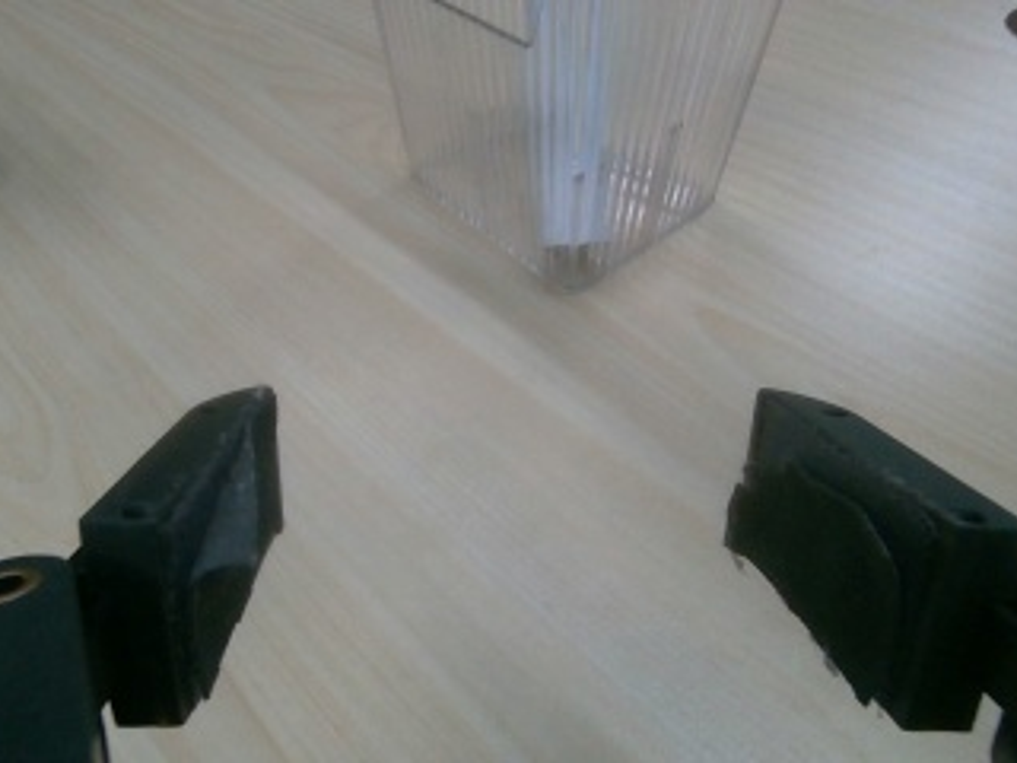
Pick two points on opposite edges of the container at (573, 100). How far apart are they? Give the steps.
Real size ≈ 11.8 cm
Edge pixels: (405, 144), (729, 144)
Size in pixels = 729 - 405 = 324 px
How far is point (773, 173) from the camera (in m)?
0.272
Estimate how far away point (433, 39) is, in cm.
21.4
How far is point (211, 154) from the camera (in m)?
0.314
